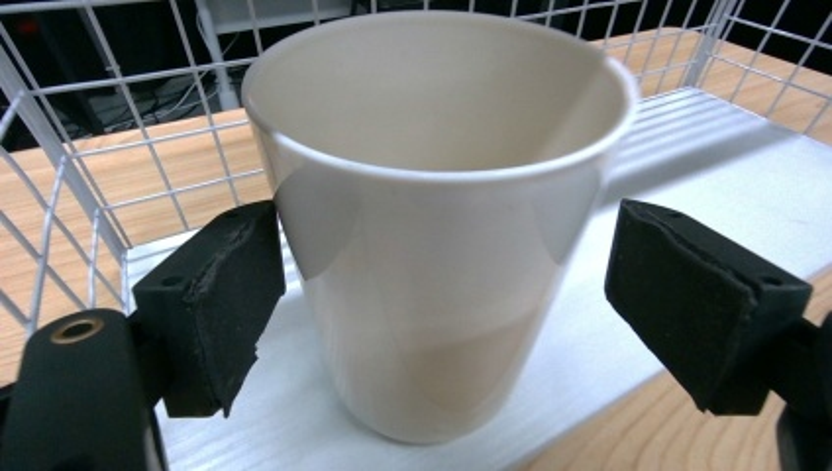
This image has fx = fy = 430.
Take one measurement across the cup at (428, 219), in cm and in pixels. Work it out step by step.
Real size: about 5.7 cm
Endpoints: (296, 260), (608, 164)
Size in the image = sqrt((608 - 296)^2 + (260 - 164)^2) = 326 px
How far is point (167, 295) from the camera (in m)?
0.06
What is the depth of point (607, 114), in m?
0.08
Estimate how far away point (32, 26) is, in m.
1.30
